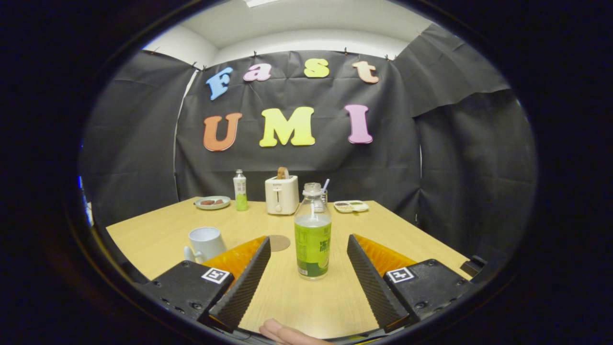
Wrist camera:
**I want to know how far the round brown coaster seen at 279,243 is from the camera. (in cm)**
Approximately 37.8 centimeters.

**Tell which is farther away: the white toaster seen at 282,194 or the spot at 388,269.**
The white toaster seen at 282,194 is farther.

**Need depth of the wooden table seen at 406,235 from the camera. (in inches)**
14.3 inches.

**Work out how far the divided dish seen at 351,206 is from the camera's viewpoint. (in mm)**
I'd say 694 millimeters.

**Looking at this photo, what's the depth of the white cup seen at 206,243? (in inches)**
Somewhere near 8.4 inches.

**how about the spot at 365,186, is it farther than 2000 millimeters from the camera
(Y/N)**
N

